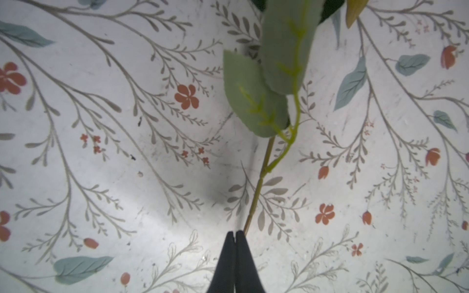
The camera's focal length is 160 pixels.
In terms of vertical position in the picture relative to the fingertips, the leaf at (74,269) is further down.
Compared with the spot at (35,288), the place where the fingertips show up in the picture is higher.
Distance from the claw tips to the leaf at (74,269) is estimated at 4.0 inches.
